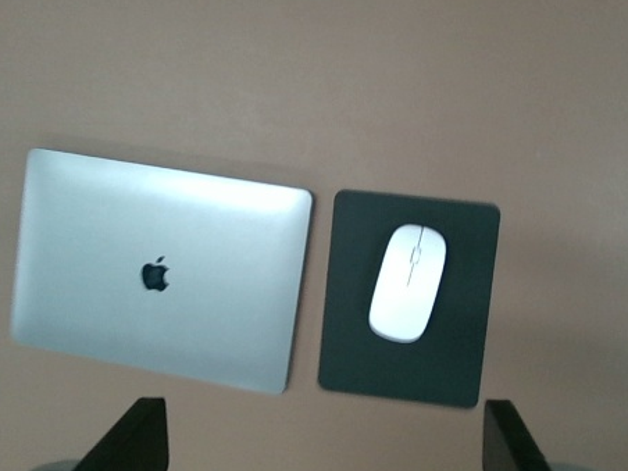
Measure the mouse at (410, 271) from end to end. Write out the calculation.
Real span ≈ 11.6 cm
Endpoints: (392, 341), (423, 227)
Span in the image = √((423 − 392)² + (341 − 227)²) = 118 px
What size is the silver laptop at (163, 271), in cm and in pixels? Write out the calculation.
Real span ≈ 30.7 cm
Endpoints: (18, 249), (298, 292)
Span in the image = √((298 − 18)² + (292 − 249)²) = 283 px
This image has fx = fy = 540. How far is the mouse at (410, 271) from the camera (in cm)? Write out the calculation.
Depth = focal length × real span ÷ span in the image = 540 × 11.6 ÷ 118 = 53.1 cm
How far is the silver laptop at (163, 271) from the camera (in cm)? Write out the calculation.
Depth = focal length × real span ÷ span in the image = 540 × 30.7 ÷ 283 = 58.6 cm
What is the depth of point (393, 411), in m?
0.550
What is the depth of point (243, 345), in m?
0.554
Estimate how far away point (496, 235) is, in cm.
52.9
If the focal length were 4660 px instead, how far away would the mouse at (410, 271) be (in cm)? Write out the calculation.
Depth = focal length × real span ÷ span in the image = 4660 × 11.6 ÷ 118 = 458.1 cm
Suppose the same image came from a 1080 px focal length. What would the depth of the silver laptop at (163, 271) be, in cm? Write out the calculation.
Depth = focal length × real span ÷ span in the image = 1080 × 30.7 ÷ 283 = 117.2 cm
